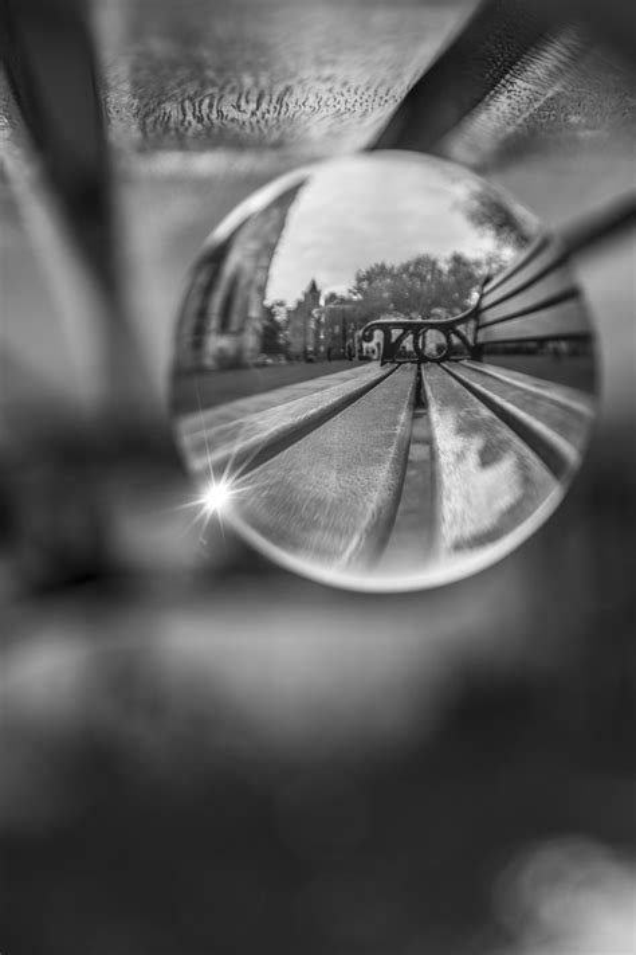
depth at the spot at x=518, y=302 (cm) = 26.3
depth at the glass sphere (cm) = 25.7
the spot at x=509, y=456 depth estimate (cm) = 26.8
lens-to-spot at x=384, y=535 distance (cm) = 27.1
